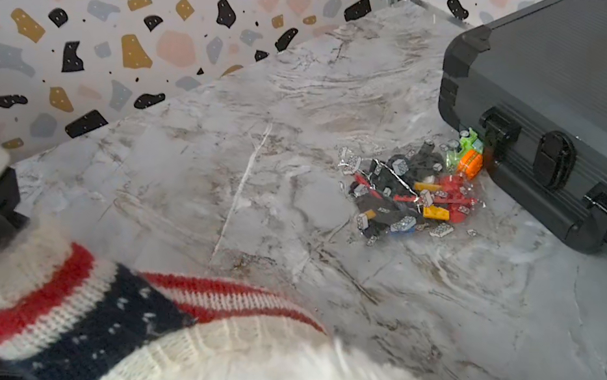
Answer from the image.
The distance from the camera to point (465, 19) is 718 mm.
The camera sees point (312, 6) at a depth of 760 mm.
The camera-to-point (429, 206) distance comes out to 414 mm.
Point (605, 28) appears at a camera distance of 442 mm.
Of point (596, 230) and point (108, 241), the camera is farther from point (108, 241).
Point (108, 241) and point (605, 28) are 554 mm apart.
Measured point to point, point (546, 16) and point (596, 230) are 240 mm apart.
